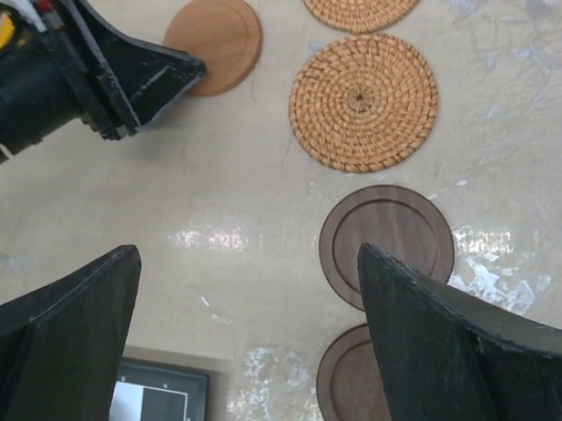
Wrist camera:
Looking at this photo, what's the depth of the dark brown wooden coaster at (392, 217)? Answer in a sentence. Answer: It's roughly 0.302 m from the lens.
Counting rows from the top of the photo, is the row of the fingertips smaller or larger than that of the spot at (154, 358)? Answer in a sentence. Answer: The row number is smaller for the fingertips.
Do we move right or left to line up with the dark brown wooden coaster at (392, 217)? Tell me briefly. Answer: The dark brown wooden coaster at (392, 217)? right.
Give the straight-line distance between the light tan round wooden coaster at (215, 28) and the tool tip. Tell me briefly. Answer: roughly 0.279 m
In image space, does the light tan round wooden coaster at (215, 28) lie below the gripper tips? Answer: No.
